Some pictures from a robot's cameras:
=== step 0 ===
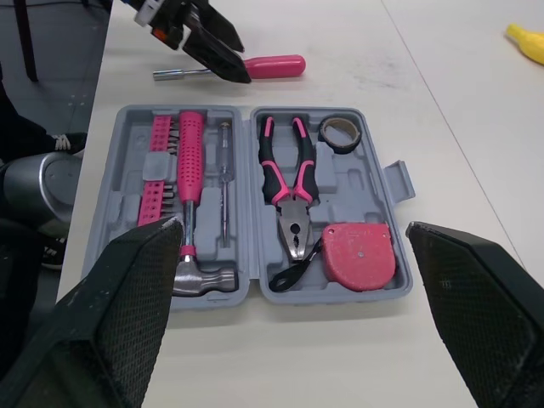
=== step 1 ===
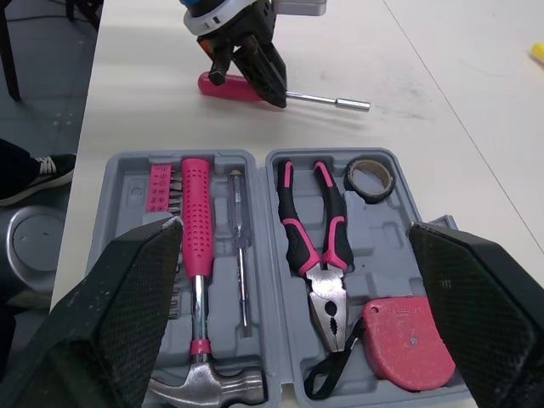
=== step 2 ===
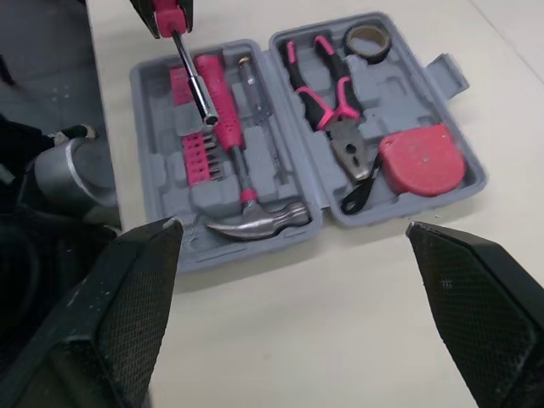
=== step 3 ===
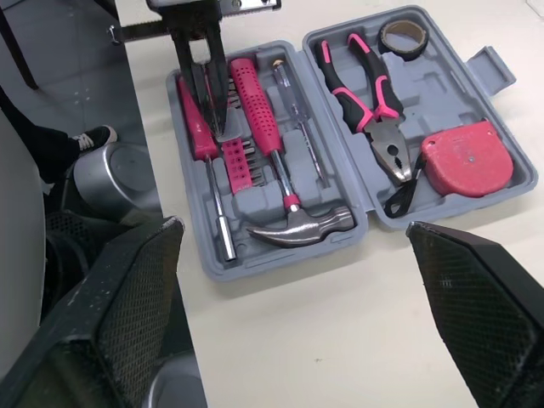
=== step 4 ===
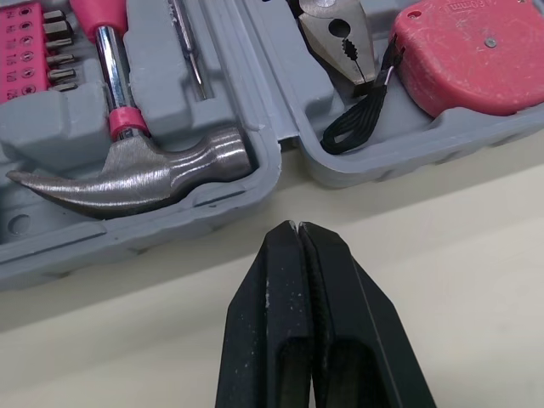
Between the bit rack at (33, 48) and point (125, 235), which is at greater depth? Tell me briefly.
The bit rack at (33, 48), it's more distant.
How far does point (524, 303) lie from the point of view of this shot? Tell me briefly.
The camera is 109 mm from point (524, 303).
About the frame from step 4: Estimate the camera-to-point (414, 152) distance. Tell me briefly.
Approximately 108 mm.
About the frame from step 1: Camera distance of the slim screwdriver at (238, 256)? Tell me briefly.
239 mm from the camera.
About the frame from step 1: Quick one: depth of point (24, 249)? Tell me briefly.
Approximately 285 mm.
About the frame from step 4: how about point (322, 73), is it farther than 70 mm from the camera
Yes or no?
Yes.
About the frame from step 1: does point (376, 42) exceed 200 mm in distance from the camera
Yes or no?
Yes.
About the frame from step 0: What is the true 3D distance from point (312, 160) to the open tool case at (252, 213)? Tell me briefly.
Close to 80 mm.
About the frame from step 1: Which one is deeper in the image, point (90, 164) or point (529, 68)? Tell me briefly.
Point (529, 68) is further away.
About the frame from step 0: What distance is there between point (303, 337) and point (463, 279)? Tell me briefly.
190 mm
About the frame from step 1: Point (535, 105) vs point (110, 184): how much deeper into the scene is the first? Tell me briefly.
That's about 142 mm.
